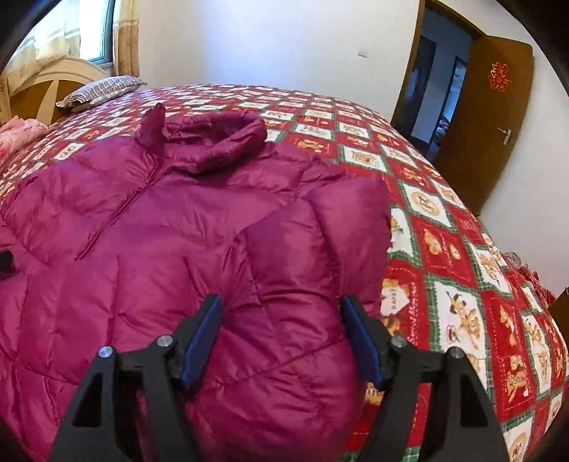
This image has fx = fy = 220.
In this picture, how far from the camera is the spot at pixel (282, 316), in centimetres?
Close to 9.5 centimetres.
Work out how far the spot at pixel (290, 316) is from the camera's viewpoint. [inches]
About 3.7 inches from the camera.
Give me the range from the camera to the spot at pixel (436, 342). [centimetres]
Maybe 12.0 centimetres.
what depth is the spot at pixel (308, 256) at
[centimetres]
Roughly 10.5 centimetres from the viewpoint.
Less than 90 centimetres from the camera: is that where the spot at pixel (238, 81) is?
No.
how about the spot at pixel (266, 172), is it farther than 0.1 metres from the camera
Yes.
